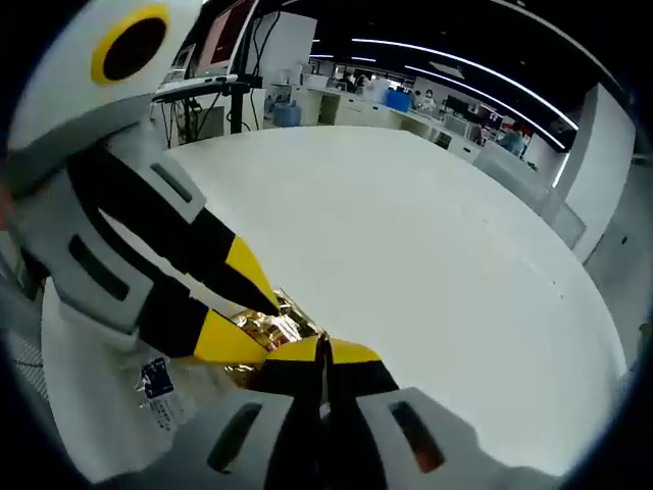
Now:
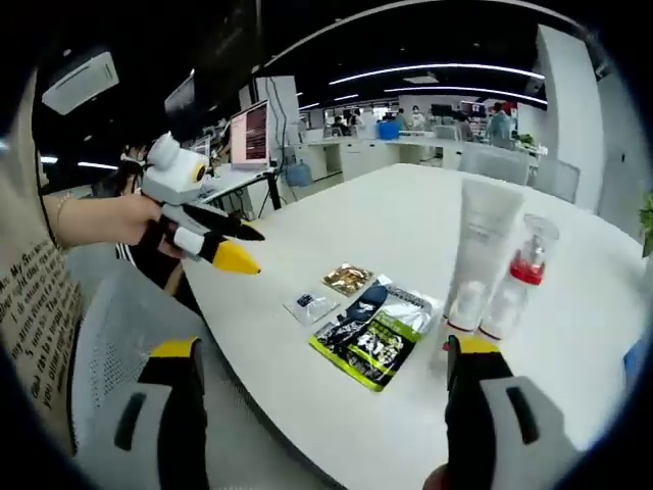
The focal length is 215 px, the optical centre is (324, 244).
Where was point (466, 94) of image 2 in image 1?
[486, 102]
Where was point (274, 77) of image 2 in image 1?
[296, 14]
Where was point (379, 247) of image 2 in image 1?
[372, 257]
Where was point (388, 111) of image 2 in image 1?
[400, 86]
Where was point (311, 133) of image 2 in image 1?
[315, 78]
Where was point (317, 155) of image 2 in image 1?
[313, 101]
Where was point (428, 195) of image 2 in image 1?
[448, 181]
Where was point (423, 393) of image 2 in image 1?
out of view
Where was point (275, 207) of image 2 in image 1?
[229, 133]
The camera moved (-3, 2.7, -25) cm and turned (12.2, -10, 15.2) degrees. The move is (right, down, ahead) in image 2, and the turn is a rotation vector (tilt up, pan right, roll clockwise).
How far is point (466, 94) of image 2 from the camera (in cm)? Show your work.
In image 1: (486, 102)
Lens distortion: too large to triangulate
Depth ~ 353.0 cm
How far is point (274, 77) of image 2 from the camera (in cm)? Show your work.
In image 1: (296, 14)
Lens distortion: too large to triangulate
Depth ~ 350.0 cm
